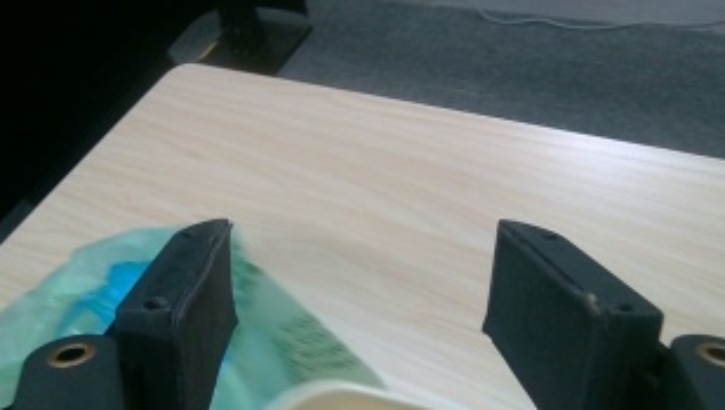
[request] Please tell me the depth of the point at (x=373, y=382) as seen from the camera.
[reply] 30.0cm
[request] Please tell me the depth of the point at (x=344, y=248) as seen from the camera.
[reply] 36.2cm
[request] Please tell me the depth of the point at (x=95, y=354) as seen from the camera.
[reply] 6.1cm
